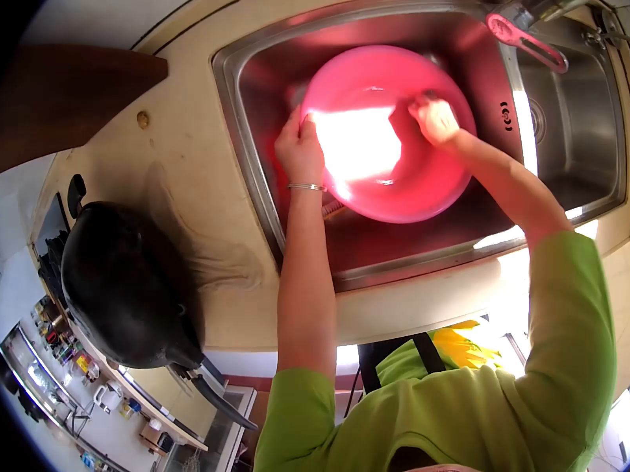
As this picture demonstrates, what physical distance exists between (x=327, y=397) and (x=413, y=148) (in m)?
0.423

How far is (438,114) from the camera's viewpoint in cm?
31.4

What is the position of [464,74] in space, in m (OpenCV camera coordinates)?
(0.248, -0.277, 0.286)

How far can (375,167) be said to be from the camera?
0.415 m

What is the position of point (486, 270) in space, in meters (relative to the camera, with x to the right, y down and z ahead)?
(0.234, 0.051, 0.272)

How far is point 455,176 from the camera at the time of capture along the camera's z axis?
0.377 meters

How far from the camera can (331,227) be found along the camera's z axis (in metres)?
0.468

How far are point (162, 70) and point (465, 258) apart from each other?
0.510 metres

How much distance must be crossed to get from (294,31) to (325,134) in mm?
199

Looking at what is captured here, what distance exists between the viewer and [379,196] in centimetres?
36.9

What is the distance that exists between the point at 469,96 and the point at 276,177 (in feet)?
1.163

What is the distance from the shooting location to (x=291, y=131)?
0.299 metres

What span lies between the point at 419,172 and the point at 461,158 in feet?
0.323

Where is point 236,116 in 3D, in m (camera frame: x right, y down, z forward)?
(-0.106, -0.156, 0.281)

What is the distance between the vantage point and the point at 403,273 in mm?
315

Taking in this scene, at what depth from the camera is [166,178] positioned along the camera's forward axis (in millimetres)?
295

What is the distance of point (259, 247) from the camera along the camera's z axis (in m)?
0.313
